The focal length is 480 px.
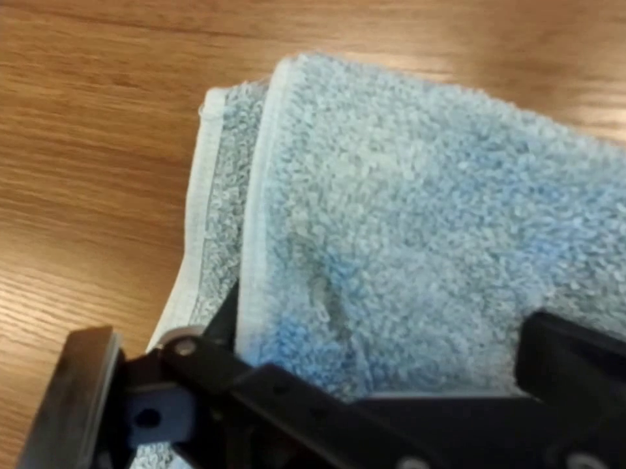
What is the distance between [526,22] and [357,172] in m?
0.068

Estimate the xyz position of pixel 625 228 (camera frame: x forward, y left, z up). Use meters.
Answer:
(0.122, -0.079, 0.001)

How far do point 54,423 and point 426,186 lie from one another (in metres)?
0.103

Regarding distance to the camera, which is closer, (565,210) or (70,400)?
(70,400)

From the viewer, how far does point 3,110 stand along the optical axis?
0.635 feet

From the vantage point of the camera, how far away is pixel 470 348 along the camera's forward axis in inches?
5.12

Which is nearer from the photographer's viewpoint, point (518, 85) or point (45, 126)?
point (518, 85)

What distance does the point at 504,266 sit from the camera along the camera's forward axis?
5.09 inches

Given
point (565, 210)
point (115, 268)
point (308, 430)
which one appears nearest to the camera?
point (308, 430)

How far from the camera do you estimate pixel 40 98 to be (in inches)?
7.45

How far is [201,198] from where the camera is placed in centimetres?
15.4

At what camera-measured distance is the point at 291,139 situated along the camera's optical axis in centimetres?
14.0

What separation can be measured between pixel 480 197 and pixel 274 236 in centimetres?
5.8

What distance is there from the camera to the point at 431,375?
13.1cm

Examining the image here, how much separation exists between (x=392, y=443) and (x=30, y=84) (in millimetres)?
195

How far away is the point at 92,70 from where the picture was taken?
18.3 centimetres

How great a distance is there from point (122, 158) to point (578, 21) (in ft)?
0.512

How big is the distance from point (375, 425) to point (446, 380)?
0.061 metres

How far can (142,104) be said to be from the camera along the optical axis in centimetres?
17.6

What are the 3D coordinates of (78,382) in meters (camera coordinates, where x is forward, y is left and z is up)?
(0.093, 0.046, -0.029)

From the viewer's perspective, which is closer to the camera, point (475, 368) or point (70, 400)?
point (70, 400)

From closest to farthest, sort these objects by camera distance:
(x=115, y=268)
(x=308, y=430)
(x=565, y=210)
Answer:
(x=308, y=430) < (x=565, y=210) < (x=115, y=268)

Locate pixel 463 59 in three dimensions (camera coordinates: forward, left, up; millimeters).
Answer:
(148, -46, 54)
